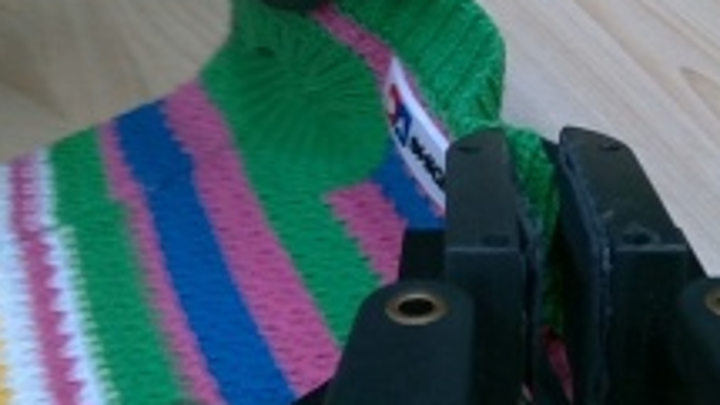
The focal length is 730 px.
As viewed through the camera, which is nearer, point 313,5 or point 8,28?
point 313,5

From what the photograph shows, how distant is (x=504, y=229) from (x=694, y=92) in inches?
6.18

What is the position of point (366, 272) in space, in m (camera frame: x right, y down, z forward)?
(0.002, 0.017, 0.181)

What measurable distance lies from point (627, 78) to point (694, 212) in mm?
48

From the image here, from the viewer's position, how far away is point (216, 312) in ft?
0.596

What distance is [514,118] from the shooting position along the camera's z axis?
20.6 centimetres

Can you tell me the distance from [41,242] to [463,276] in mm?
154

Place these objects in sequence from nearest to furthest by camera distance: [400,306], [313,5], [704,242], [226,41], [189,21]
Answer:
[400,306], [313,5], [704,242], [226,41], [189,21]

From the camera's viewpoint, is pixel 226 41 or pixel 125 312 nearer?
pixel 125 312

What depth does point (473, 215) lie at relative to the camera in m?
0.077

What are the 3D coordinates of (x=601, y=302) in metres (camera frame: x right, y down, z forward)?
(0.025, 0.011, 0.074)

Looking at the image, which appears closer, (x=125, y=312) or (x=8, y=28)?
(x=125, y=312)

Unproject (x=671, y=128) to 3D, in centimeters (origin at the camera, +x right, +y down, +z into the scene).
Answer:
(8.9, -2.1, 19.7)

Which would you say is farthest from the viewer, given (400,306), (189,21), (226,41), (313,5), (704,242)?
(189,21)

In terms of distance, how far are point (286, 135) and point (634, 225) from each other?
140 mm

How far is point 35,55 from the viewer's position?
0.242 meters

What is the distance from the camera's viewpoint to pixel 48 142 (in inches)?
8.75

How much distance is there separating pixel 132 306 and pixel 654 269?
14.3 cm

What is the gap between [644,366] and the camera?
74 millimetres

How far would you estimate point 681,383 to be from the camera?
7.0 cm

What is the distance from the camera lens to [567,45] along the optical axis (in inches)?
8.54

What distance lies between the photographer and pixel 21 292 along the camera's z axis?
0.192 metres

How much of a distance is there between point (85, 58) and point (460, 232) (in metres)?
0.194
